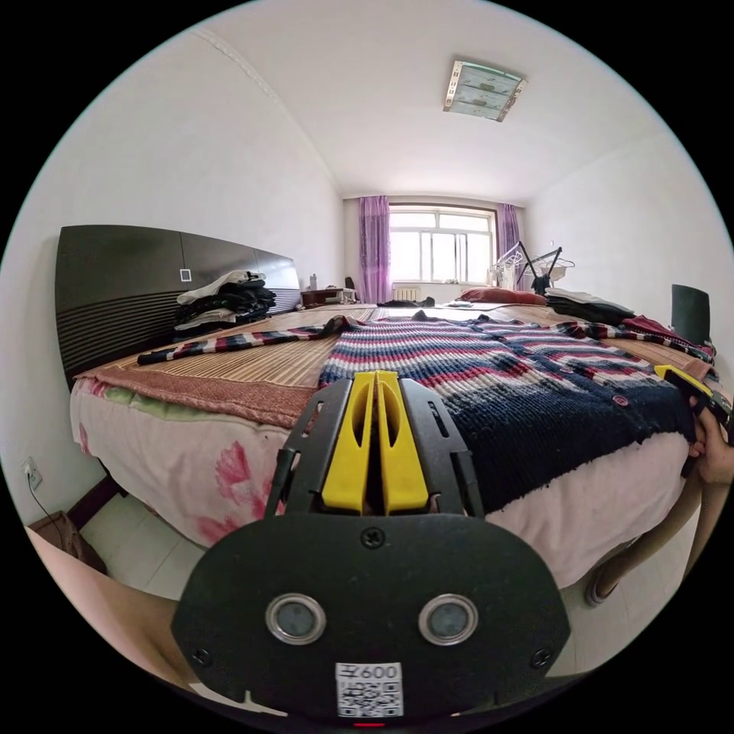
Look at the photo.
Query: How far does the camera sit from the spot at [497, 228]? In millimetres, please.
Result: approx. 3630mm
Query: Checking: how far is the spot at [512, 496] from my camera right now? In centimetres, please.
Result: approx. 11.3cm
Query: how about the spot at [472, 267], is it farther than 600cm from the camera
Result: no
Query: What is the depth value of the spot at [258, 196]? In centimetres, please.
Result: approx. 156.0cm
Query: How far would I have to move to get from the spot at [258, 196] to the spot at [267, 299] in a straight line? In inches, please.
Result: approx. 62.1in
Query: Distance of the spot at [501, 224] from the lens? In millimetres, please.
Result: approx. 3543mm
